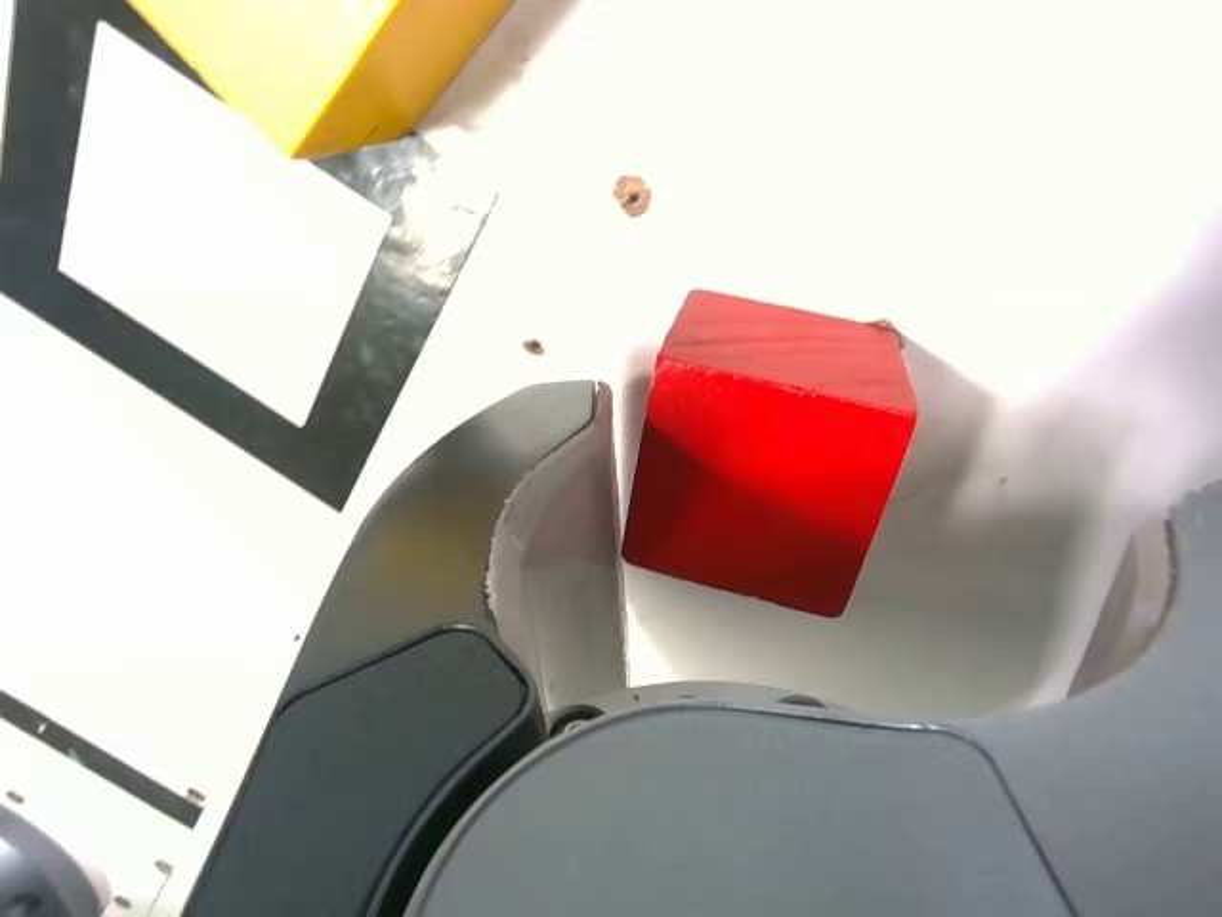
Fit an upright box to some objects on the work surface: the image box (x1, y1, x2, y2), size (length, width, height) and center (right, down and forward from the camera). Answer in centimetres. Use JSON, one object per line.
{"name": "red wooden cube", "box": [622, 292, 916, 617], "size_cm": [3.7, 3.6, 4.4], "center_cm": [2.7, -0.5, 13.2]}

